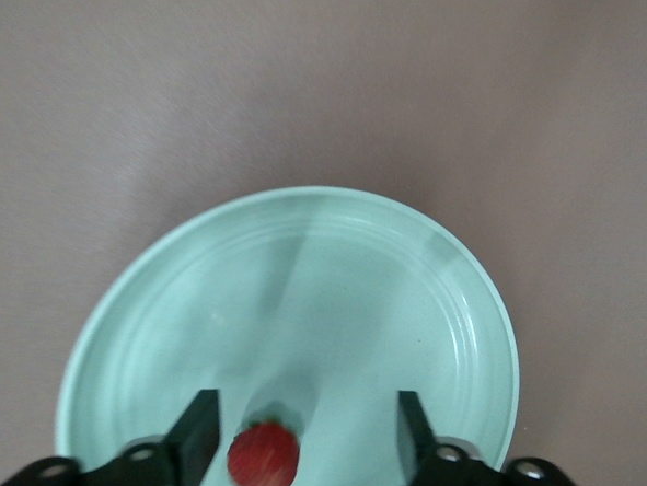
<question>Depth of pixel (578, 264) minus depth of pixel (56, 326)?</question>
<answer>2.0 inches.</answer>
<question>depth from camera for the strawberry at (263, 462)</question>
<answer>6.7 inches.</answer>
<question>Need depth of pixel (143, 168) from the camera.</question>
<answer>7.1 inches.</answer>
